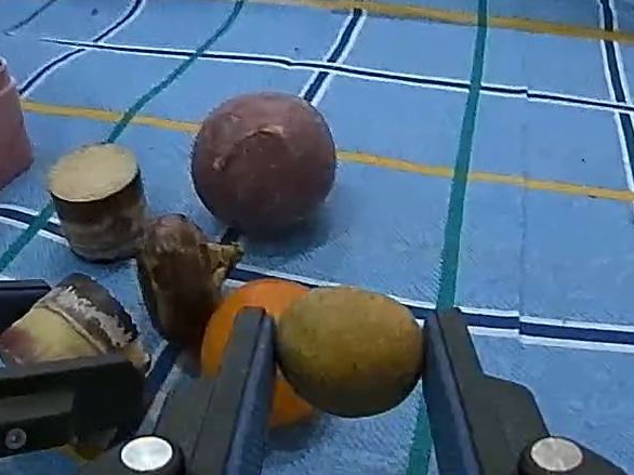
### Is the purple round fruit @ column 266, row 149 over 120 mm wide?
No

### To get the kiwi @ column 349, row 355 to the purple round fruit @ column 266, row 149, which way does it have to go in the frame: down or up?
Up

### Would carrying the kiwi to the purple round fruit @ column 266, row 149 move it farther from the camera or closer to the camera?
Farther

